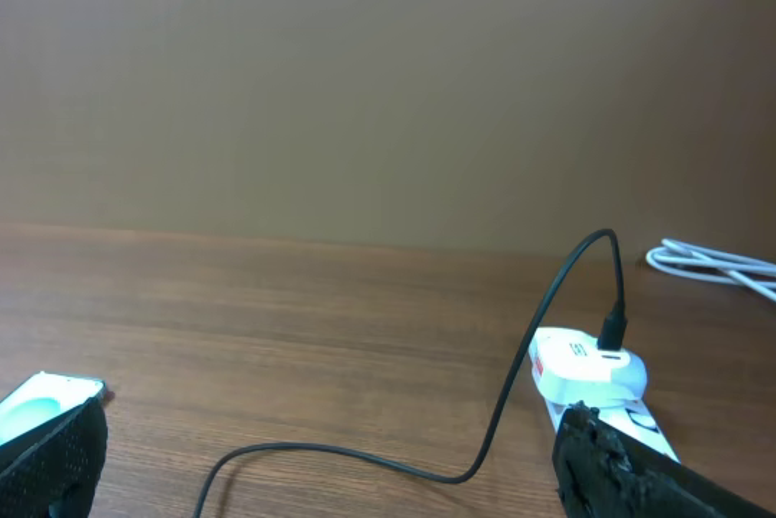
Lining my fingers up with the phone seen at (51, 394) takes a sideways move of 8.7in left.
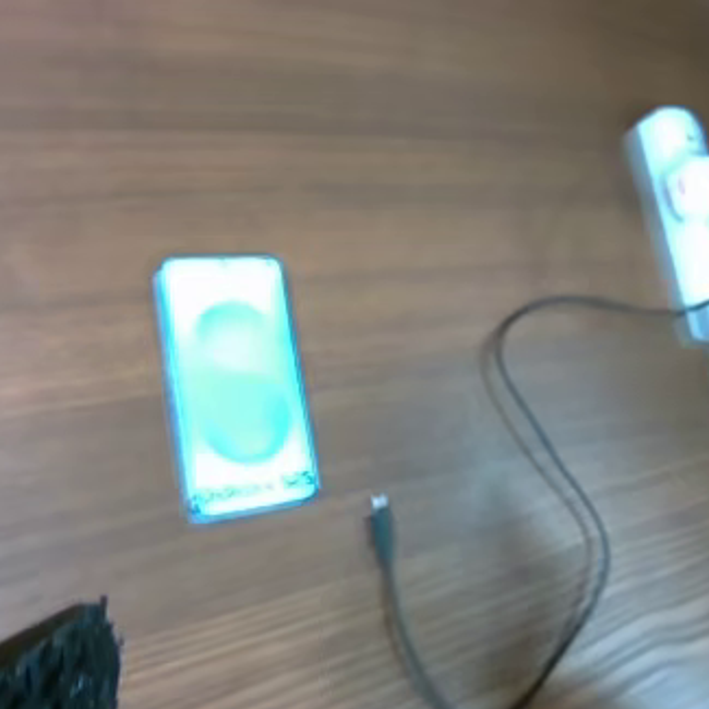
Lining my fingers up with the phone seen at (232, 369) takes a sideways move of 5.0in left.
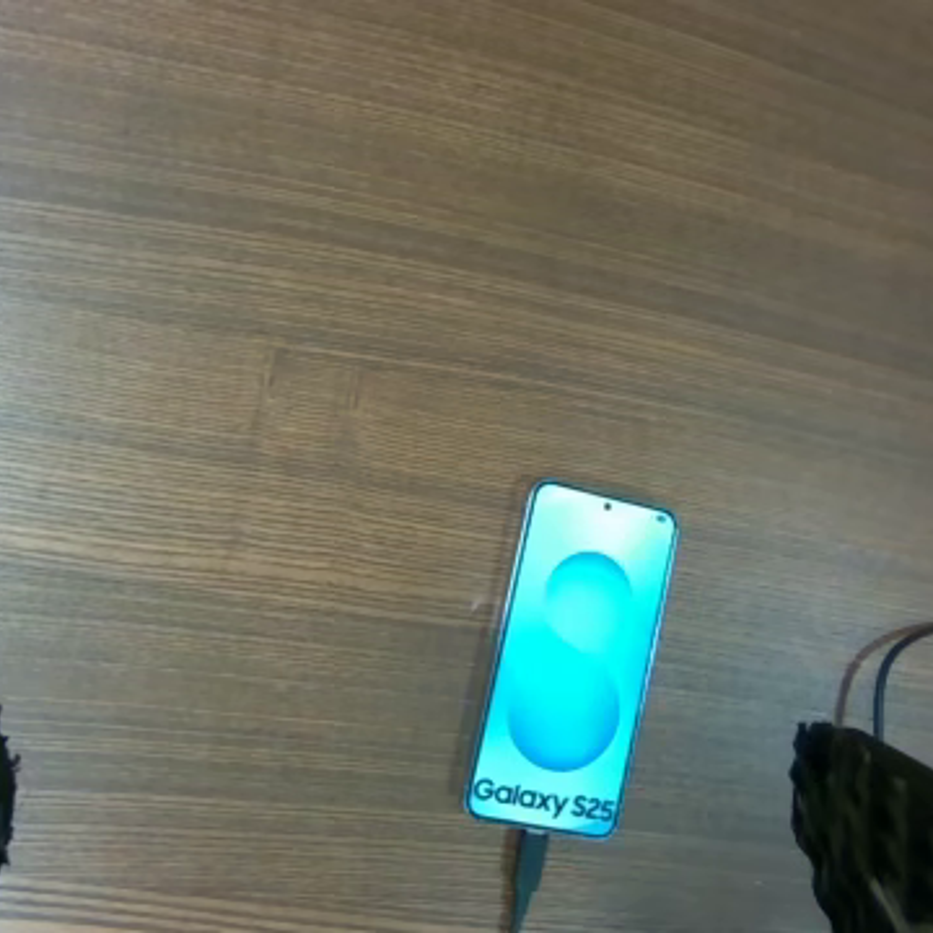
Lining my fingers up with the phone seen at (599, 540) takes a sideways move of 3.1in right.
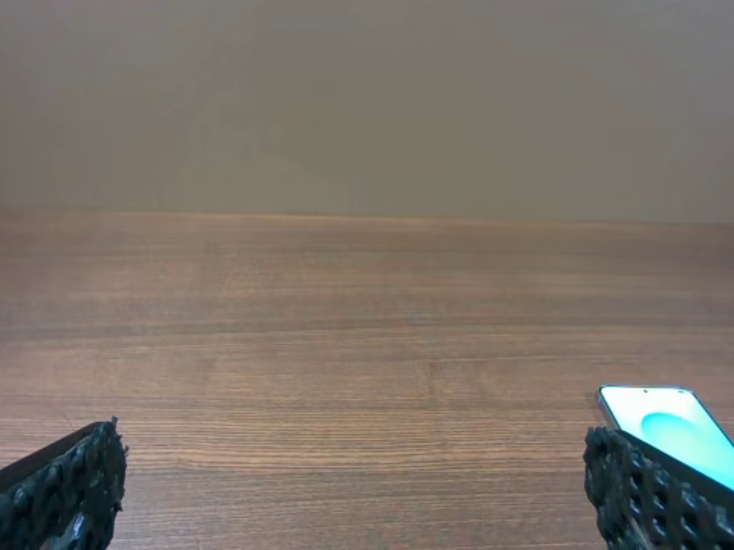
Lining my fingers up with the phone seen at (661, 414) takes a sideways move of 8.1in right.
